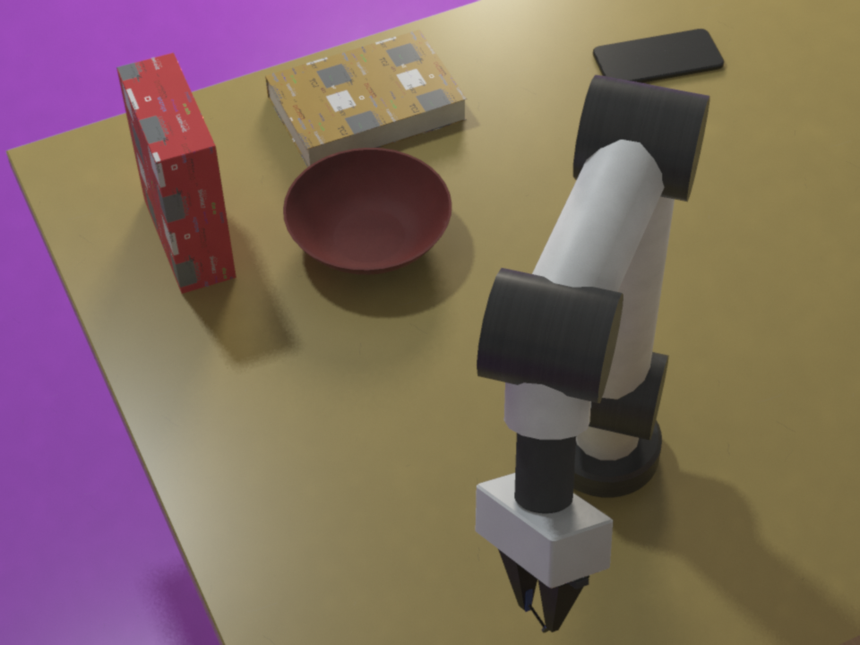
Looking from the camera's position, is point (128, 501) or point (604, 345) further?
point (128, 501)

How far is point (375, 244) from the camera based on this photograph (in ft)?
5.926

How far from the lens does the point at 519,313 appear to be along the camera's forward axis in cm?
115.8

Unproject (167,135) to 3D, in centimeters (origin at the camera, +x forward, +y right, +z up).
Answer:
(163.7, -26.6, 18.9)

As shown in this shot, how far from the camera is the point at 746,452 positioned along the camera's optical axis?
63.94 inches

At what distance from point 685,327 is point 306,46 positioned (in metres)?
1.485

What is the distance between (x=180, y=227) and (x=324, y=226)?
19.3cm

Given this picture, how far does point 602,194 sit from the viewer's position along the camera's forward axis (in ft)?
3.972

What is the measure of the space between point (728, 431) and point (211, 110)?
74.6 cm

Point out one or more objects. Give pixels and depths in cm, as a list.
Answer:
- book (365, 97): 191.7 cm
- phone (659, 56): 199.7 cm

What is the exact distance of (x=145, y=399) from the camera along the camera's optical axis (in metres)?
1.675

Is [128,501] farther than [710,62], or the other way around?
[128,501]

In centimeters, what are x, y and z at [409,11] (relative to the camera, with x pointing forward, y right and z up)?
(308.6, -3.9, 59.5)

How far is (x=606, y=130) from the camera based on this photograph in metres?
1.235

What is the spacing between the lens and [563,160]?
189.3 cm

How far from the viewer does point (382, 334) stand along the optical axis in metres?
1.728

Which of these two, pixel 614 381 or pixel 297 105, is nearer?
pixel 614 381

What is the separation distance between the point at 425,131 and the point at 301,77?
6.47 inches
